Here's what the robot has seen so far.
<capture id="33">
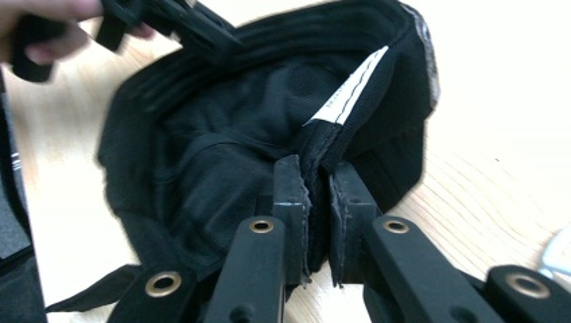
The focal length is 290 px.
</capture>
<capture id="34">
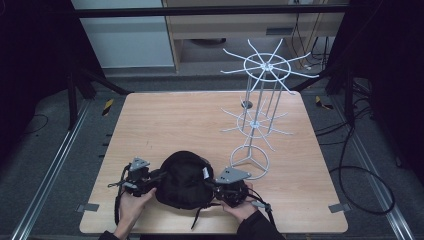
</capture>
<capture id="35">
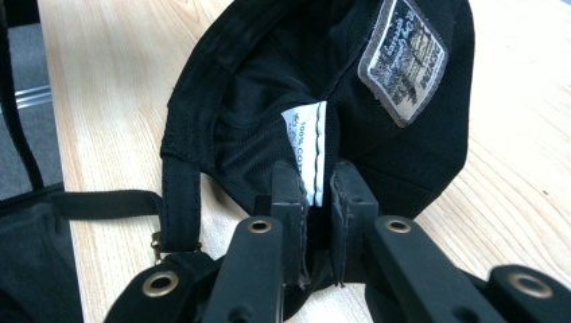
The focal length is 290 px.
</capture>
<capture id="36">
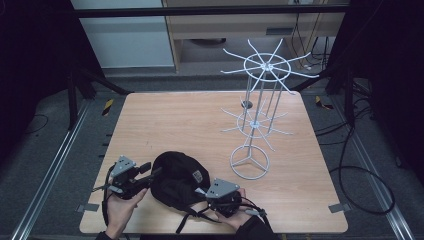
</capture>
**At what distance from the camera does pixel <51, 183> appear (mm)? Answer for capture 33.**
199

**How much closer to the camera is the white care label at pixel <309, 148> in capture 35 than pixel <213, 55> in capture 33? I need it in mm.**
96

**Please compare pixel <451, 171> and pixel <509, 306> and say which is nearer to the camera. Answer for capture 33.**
pixel <509, 306>

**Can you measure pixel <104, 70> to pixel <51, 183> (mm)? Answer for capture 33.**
133

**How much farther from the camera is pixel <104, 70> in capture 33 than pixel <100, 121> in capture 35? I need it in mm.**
87

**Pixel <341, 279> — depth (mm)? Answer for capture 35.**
81

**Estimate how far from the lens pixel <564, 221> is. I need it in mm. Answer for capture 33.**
162

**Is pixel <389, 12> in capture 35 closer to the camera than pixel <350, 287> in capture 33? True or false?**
True

